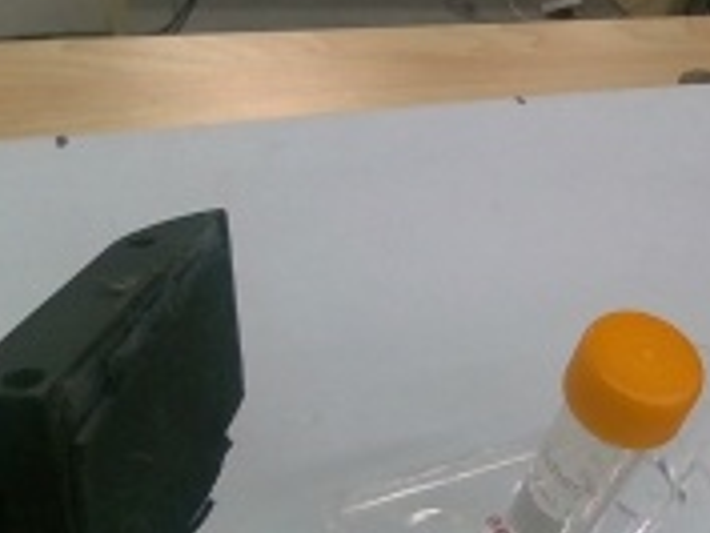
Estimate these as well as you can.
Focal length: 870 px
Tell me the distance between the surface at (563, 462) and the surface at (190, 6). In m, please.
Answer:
They're about 1.718 meters apart.
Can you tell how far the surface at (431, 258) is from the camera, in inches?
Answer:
Approximately 12.6 inches.
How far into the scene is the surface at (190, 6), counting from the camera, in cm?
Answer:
Close to 174.3 centimeters.
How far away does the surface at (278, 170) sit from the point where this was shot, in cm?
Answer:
Approximately 34.7 centimeters.
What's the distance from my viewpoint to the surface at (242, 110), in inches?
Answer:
That's 16.1 inches.
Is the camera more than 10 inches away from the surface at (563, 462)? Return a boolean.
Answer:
False
